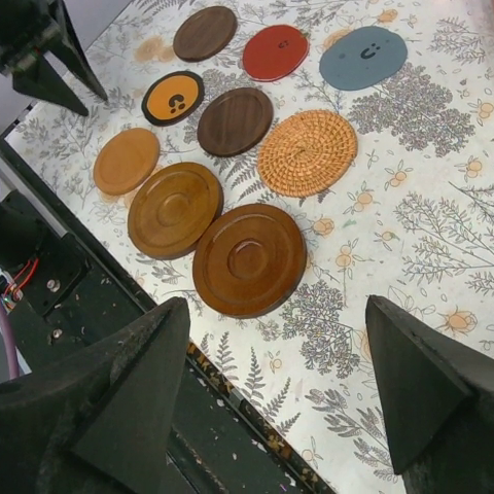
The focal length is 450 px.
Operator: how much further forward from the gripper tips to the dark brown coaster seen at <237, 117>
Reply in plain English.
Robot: Only counting the approach direction, the dark brown coaster seen at <237, 117> is forward of the fingertip plane by 13.4 inches.
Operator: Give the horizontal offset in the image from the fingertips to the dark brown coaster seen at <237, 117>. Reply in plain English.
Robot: Centering the tool tip on the dark brown coaster seen at <237, 117> calls for a sideways translation of 1.8 inches to the left.
